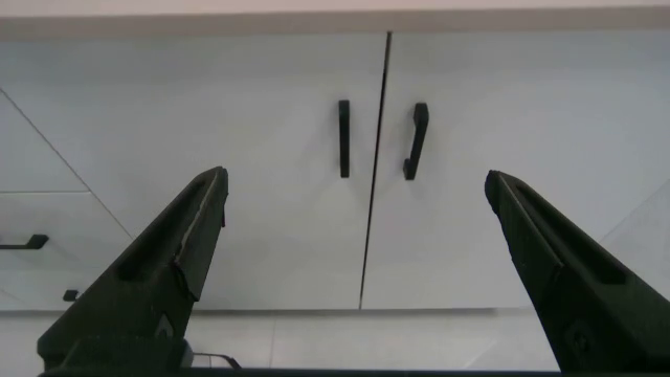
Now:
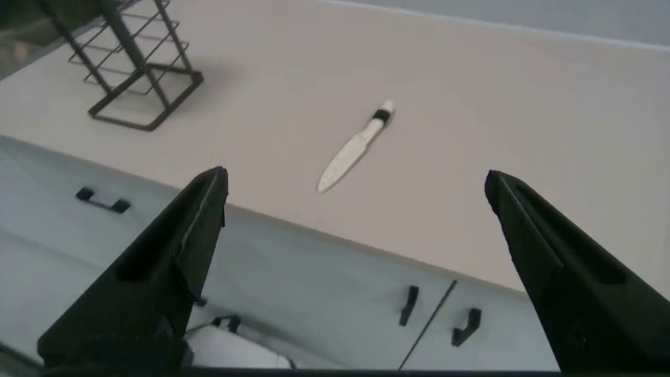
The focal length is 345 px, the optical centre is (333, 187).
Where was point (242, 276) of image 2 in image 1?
[132, 209]
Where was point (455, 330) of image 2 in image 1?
[406, 162]
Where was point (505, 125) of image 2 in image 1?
out of view
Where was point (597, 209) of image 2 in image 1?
out of view
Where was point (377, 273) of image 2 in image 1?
[291, 85]
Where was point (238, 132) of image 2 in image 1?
out of view
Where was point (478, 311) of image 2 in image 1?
[425, 102]
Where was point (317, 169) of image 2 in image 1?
out of view
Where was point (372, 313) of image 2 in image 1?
[307, 190]
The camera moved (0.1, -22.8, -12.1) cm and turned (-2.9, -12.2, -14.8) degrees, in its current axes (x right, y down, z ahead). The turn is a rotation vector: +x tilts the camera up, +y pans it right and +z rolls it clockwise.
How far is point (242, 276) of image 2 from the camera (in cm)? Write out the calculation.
In image 1: (132, 209)
Lens distortion: small
With the camera's turn undone = (132, 209) rotated by (2.9, 12.2, 14.8) degrees = (223, 152)
Disparity in y = 152 − 276 = -124 px
Pixels from centre = 152 − 187 = -35 px
Depth = (focal length × move down − pixels from centre × move ahead) / disparity = (345 × (-22.8) − (-35) × (-12.1)) / (-124) = (-7866 − 423.5) / (-124) = -8289.5 / (-124) = 66.9 cm
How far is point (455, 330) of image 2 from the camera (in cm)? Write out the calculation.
In image 1: (406, 162)
Lens distortion: small
With the camera's turn undone = (406, 162) rotated by (2.9, 12.2, 14.8) degrees = (494, 173)
Disparity in y = 173 − 330 = -157 px
Pixels from centre = 173 − 187 = -14 px
Depth = (focal length × move down − pixels from centre × move ahead) / disparity = (345 × (-22.8) − (-14) × (-12.1)) / (-157) = (-7866 − 169.4) / (-157) = -8035.4 / (-157) = 51.2 cm
